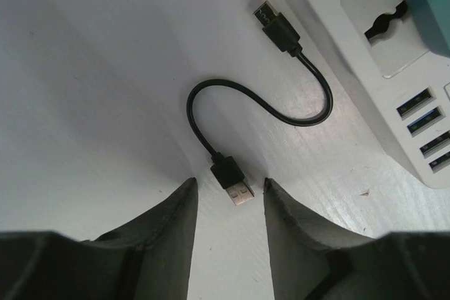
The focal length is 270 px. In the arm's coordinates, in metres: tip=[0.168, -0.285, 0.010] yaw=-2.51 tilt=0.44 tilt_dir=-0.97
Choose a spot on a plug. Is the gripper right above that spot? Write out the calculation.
Plug: at (225, 169)
Where the gripper would land: (230, 182)
Error right in the picture ~ -0.002 m
Error up in the picture ~ 0.010 m
Picture right, in the arm's axes = (cos(yaw), sin(yaw)) = (cos(-2.51), sin(-2.51)) = (-0.807, -0.590)
Picture up, in the arm's axes = (-sin(yaw), cos(yaw)) = (0.590, -0.807)
Move = error right * picture right + error up * picture up = -0.002 * (-0.807, -0.590) + 0.010 * (0.590, -0.807) = (0.008, -0.007) m
New position = tip + move = (0.168, -0.285) + (0.008, -0.007) = (0.176, -0.292) m
Distance to move = sqrt(0.008**2 + (-0.007)**2) = 0.011 m
Lined up (within 0.02 m)? 0.011 < 0.02, so yes
